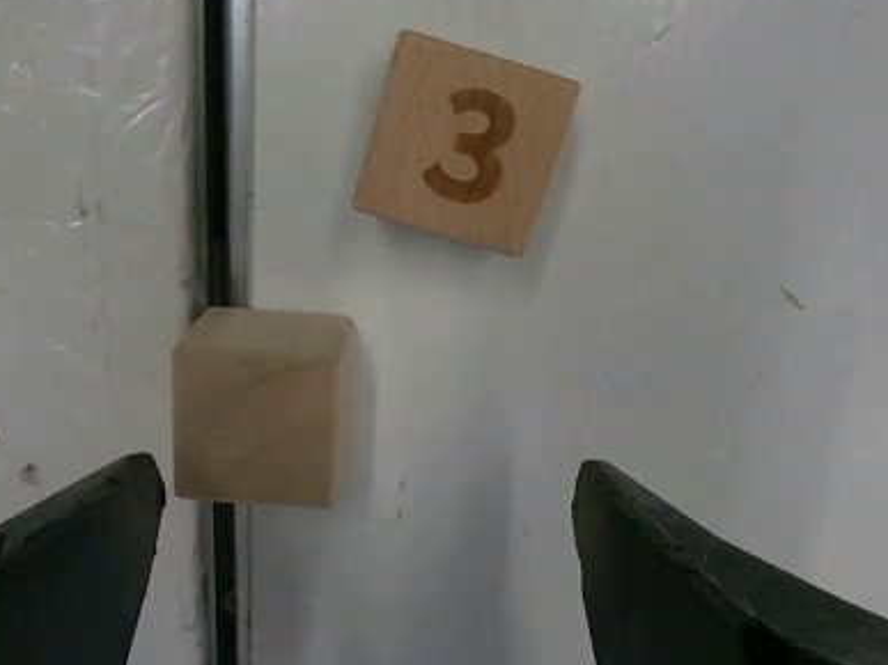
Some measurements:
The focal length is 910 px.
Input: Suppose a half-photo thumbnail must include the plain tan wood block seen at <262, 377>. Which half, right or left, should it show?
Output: left
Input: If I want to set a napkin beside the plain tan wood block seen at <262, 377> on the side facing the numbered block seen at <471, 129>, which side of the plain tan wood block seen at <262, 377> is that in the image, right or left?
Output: right
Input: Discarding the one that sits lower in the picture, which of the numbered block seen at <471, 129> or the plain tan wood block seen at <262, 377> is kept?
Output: the numbered block
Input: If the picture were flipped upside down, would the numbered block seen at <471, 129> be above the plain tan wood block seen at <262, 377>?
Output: no
